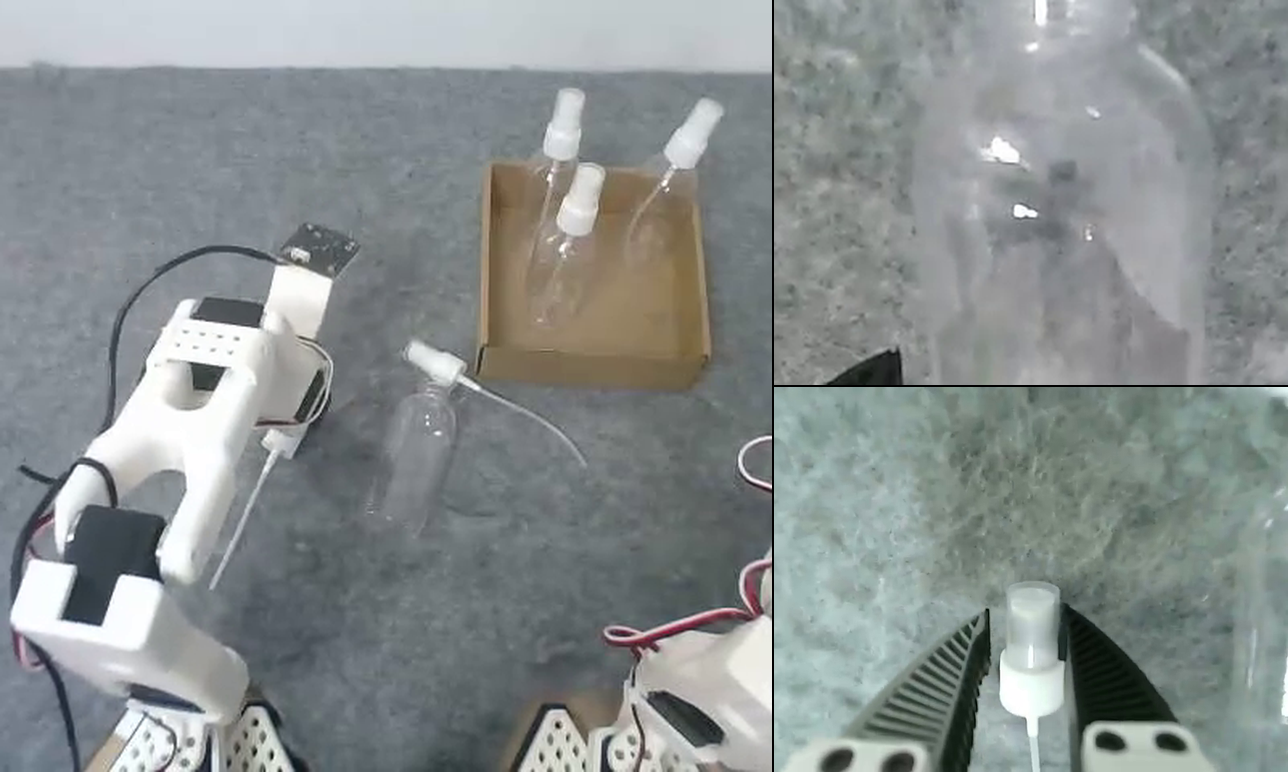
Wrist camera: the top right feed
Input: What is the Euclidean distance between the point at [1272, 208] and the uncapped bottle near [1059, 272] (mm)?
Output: 41 mm
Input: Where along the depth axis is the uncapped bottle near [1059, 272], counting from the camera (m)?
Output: 0.13 m
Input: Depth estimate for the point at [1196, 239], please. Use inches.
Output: 5 in
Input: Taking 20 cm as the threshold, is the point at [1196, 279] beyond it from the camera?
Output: Nope
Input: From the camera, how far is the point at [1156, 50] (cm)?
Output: 13 cm
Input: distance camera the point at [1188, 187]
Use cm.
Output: 14 cm
